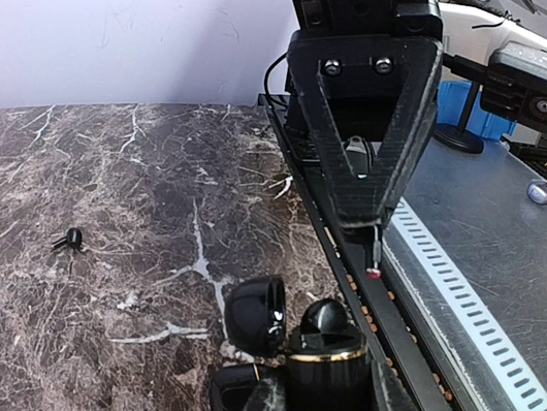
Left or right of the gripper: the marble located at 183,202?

Going by the photo, left.

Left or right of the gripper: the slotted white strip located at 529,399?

Going by the photo, right.

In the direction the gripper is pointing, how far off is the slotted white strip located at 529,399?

6.3 cm from the fingertips.

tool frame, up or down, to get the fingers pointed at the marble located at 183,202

In the gripper's frame, the vertical direction toward the marble located at 183,202 is down.

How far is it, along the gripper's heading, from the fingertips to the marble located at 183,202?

25.0 cm in the pointing direction.

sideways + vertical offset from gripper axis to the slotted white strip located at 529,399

Move 15.6 cm to the right and 13.8 cm down.

